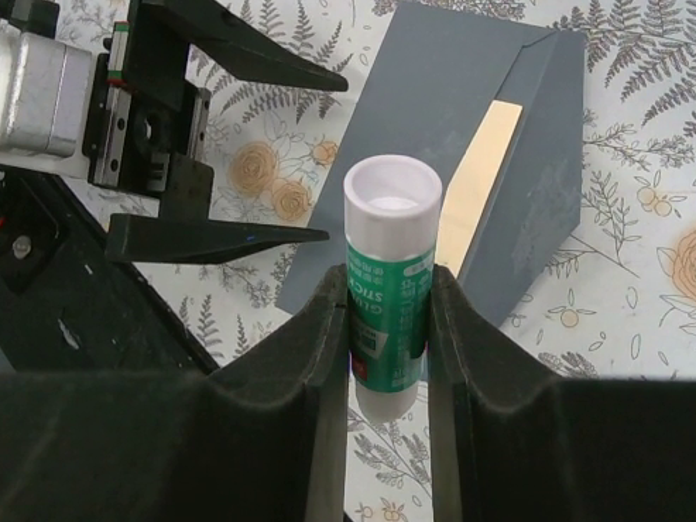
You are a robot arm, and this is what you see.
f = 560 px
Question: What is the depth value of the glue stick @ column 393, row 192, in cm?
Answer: 11.0 cm

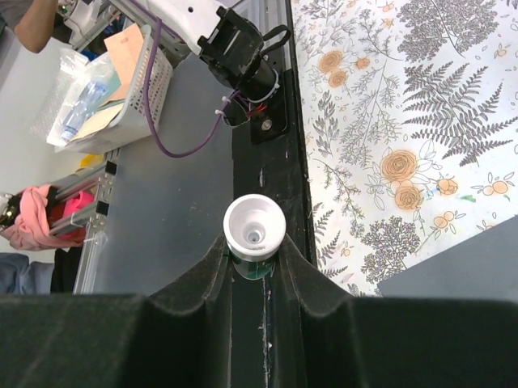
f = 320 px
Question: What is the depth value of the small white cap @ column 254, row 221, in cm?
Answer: 10.2 cm

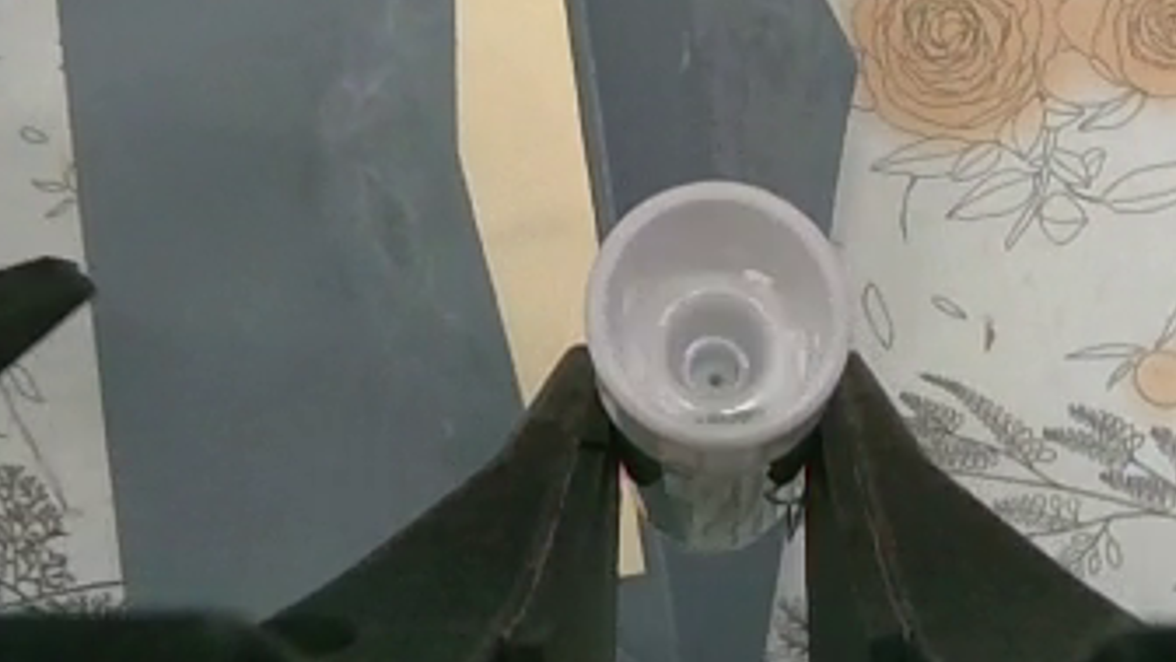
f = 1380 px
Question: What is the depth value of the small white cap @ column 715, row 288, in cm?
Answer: 10.2 cm

